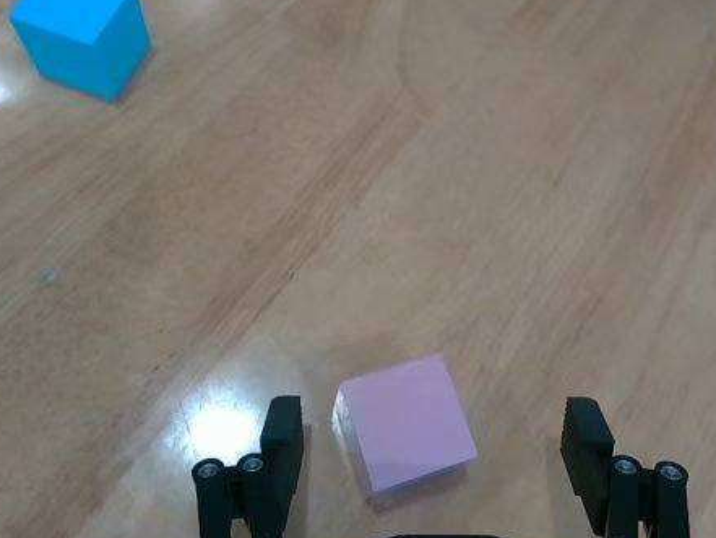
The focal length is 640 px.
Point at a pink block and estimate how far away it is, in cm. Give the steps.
Position in the image: (406, 425)
Edges: (380, 369), (421, 480)
Size in pixels = sqrt((421 - 380)^2 + (480 - 369)^2) = 118 px
Physical size: about 3.0 cm
Depth = focal length * physical size / size in pixels = 640 * 3.0 / 118 = 16.3 cm
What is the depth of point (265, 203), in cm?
22.5
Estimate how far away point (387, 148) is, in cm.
24.1
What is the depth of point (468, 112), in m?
0.25
